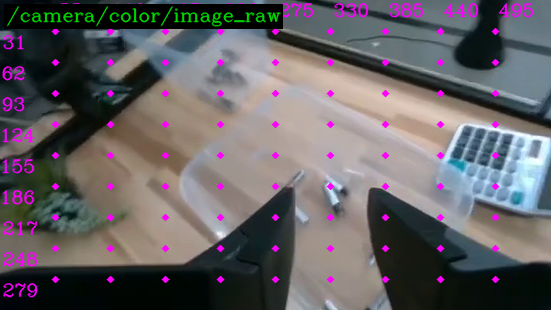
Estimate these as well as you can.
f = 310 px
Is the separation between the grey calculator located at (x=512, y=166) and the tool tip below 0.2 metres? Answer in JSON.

{"estimate": false}

